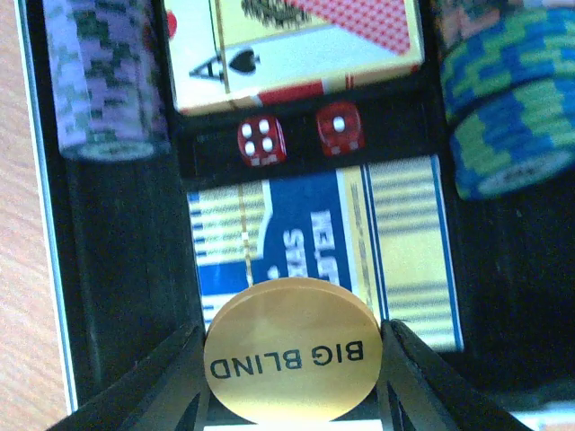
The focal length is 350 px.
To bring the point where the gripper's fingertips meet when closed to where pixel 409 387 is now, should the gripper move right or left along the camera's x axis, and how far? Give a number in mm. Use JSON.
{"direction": "right", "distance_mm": 22}

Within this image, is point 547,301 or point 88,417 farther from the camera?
point 547,301

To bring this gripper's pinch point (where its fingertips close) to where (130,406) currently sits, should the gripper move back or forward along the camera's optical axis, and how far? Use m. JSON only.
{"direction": "back", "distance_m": 0.042}

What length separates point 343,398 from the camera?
9.3 cm

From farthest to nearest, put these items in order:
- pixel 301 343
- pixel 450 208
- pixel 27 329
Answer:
pixel 27 329, pixel 450 208, pixel 301 343

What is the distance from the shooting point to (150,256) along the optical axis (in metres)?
0.141

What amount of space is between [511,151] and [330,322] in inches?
2.80

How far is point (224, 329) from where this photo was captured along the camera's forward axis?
88mm

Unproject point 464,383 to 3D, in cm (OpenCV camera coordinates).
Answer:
(3.0, 2.9, 6.0)

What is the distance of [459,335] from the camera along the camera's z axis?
11.7 centimetres

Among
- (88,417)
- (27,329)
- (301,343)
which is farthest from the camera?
(27,329)

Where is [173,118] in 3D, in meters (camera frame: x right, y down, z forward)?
(-0.045, -0.038, 0.137)

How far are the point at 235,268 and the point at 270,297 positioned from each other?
0.047 metres

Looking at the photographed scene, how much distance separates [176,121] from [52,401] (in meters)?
0.152

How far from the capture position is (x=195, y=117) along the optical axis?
0.137 meters

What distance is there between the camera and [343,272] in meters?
0.122

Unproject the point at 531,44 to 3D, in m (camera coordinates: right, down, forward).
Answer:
(0.068, -0.047, 0.097)

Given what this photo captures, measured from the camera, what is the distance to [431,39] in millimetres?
120

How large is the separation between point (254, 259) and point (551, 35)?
0.367 feet

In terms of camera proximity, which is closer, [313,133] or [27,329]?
[313,133]

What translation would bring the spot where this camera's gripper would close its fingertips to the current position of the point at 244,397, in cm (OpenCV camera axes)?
(-1.3, 1.5, -0.2)

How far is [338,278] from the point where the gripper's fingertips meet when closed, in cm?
3.4

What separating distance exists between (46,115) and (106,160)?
0.027 m

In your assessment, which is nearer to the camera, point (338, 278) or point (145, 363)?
point (145, 363)

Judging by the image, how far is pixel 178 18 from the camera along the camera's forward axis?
0.132 meters

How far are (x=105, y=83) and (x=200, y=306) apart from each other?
0.284 feet

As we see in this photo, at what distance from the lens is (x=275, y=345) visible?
8.9cm
